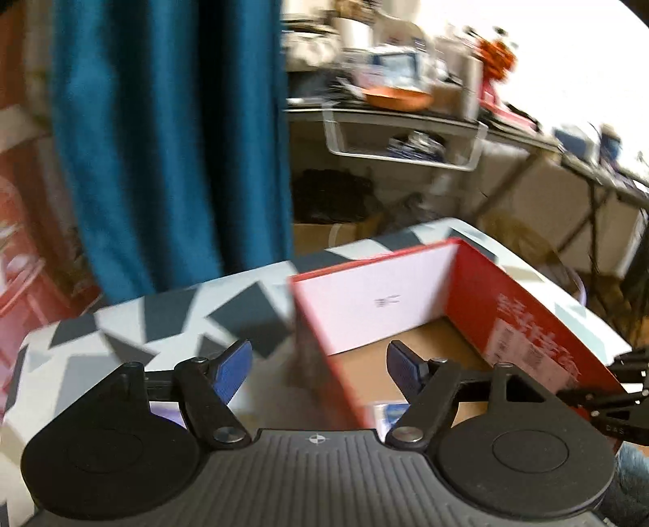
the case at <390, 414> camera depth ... 10.5 in
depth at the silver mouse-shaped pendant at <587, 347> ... Not in this picture
